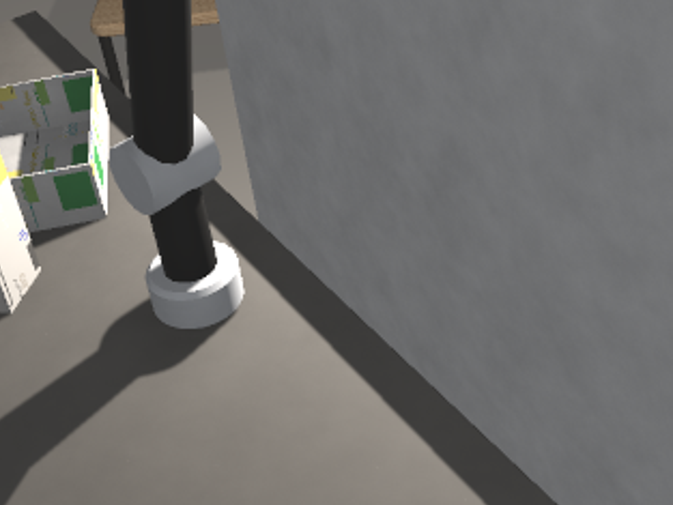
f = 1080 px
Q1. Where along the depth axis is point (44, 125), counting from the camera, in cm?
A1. 102.2

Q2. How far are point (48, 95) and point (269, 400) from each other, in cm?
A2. 44.1

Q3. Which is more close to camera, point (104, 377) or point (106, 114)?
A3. point (104, 377)

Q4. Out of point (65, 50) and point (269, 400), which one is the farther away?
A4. point (65, 50)

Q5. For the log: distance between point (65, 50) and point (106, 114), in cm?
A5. 18.3

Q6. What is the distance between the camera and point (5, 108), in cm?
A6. 100.4

